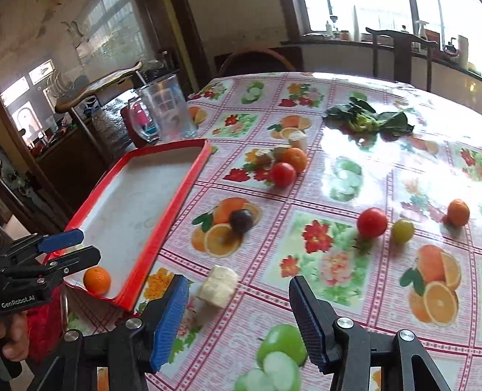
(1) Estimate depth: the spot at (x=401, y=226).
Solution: roughly 18.3 centimeters
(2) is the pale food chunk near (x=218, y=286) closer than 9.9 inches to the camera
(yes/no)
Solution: yes
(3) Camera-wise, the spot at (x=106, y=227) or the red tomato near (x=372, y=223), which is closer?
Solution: the red tomato near (x=372, y=223)
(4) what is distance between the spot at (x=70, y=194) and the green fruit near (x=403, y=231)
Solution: roughly 143.4 centimeters
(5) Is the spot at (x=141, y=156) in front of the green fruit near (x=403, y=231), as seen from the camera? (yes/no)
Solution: no
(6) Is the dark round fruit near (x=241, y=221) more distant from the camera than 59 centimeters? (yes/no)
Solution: no
